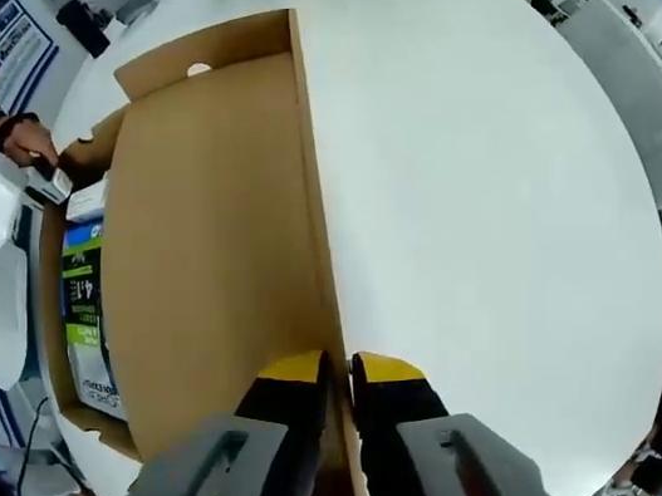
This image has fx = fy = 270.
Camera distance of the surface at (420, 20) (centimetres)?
It's roughly 25.3 cm from the lens.

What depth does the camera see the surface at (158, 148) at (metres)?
The surface at (158, 148) sits about 0.142 m away.

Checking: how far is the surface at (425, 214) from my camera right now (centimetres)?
Estimated at 20.9 cm.

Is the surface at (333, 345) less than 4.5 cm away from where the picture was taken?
No

